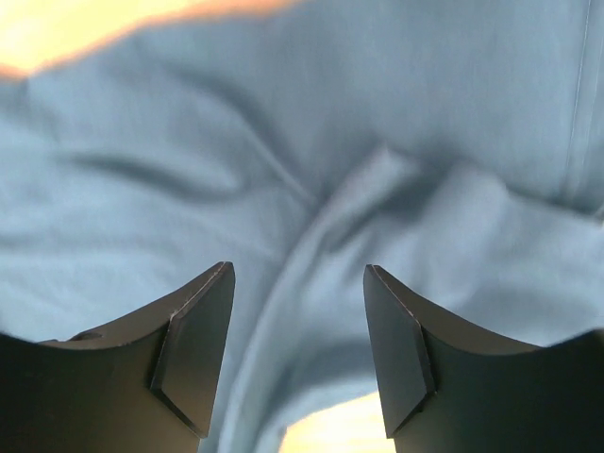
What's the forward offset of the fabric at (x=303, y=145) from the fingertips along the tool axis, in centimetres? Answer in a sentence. The approach depth from the fingertips to the fabric at (x=303, y=145) is about 7.9 cm.
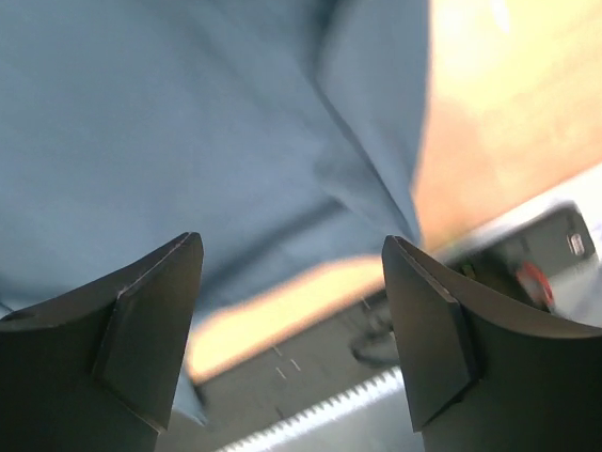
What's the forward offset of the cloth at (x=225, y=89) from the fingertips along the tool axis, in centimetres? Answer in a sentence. The approach depth from the fingertips to the cloth at (x=225, y=89) is about 15.9 cm.
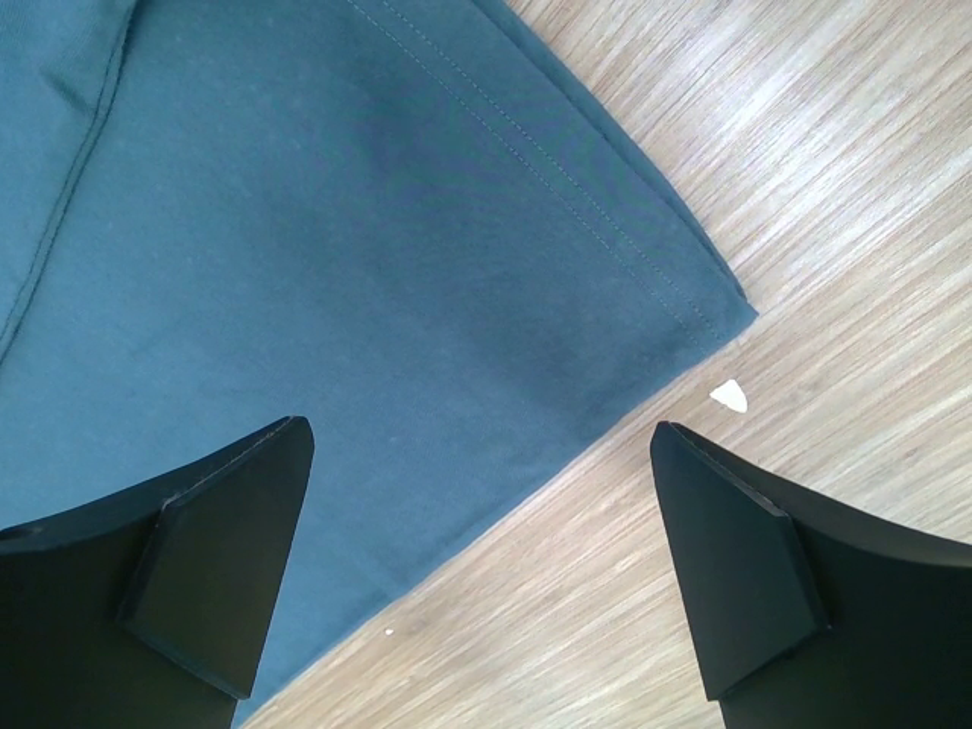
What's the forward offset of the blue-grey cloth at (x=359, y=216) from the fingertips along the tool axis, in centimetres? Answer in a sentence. The approach depth from the fingertips to the blue-grey cloth at (x=359, y=216) is about 7.8 cm.
